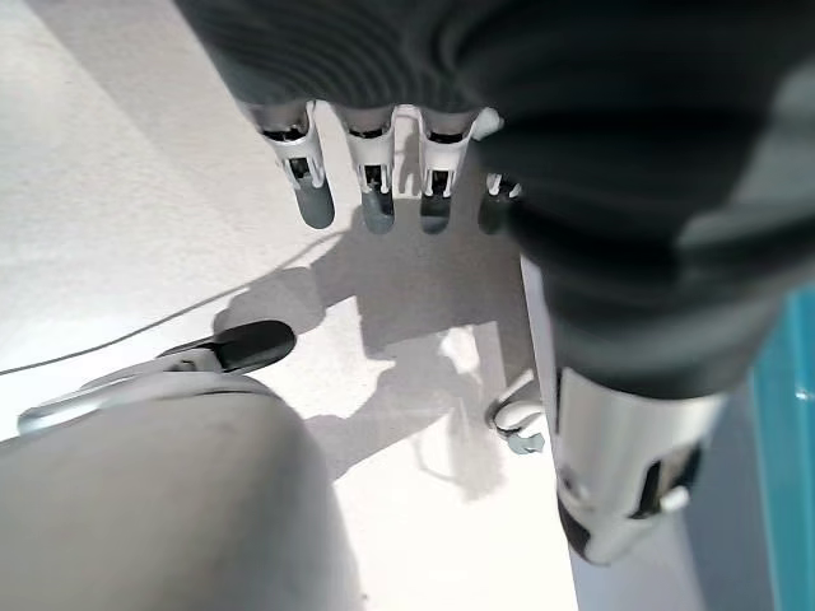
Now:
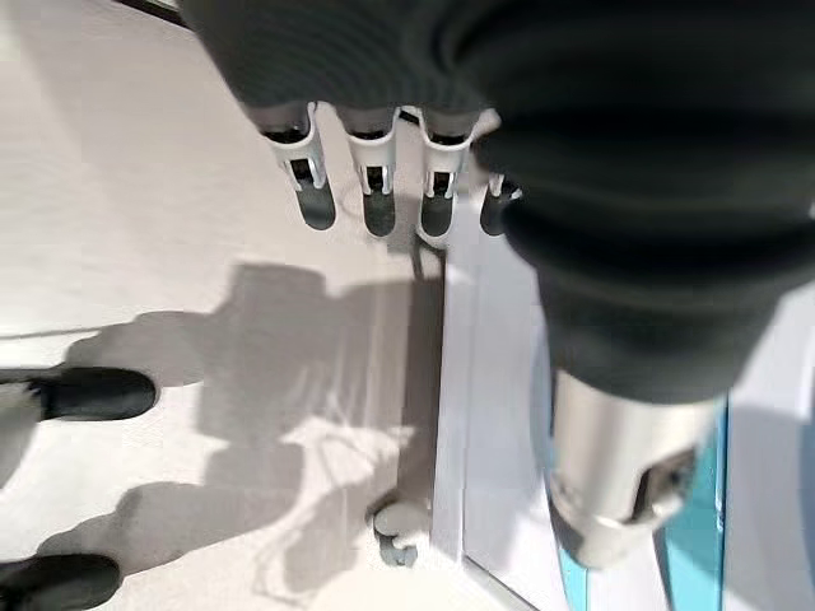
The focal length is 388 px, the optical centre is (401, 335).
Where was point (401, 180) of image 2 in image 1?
hidden
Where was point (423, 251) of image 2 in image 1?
hidden
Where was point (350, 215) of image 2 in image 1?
[403, 133]
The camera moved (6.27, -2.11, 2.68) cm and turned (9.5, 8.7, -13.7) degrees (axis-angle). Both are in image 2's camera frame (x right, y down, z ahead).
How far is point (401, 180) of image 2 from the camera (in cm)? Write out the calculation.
Match in image 1: hidden, so can't triangulate
Depth by eye ≈ 83.4 cm
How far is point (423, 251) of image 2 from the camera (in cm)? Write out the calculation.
Match in image 1: hidden, so can't triangulate
Depth by eye ≈ 84.9 cm
